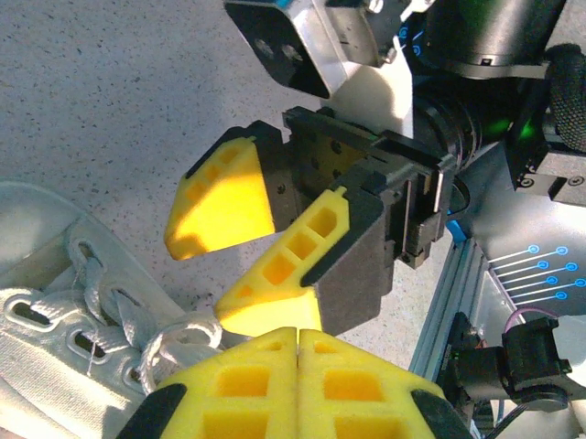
Along the camera's optical axis, how much farther is pixel <91, 106> than pixel <34, 401>? 116 mm
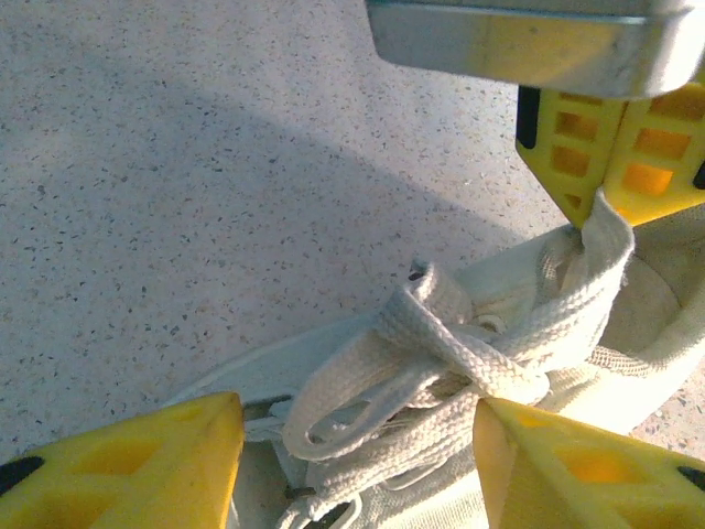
Along the camera's optical axis, how much farther is pixel <42, 147> than pixel <654, 107>? 152 mm
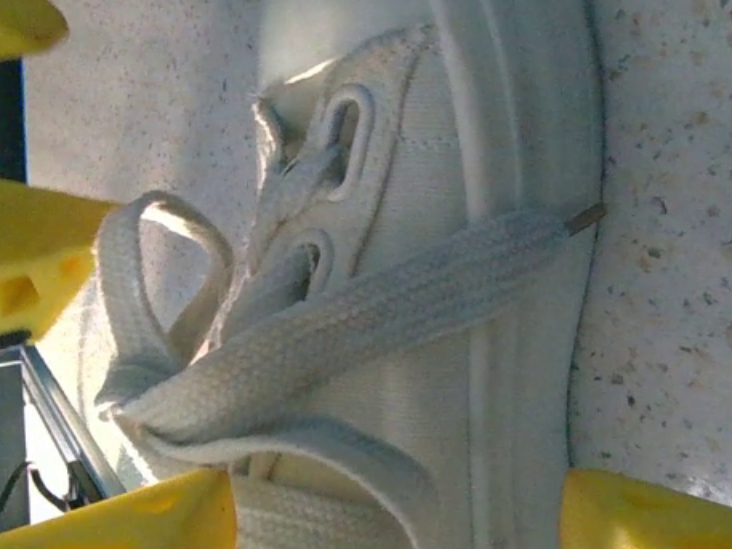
Along the camera's optical axis, how much farther is pixel <266, 146> than pixel <486, 23>? 50 mm
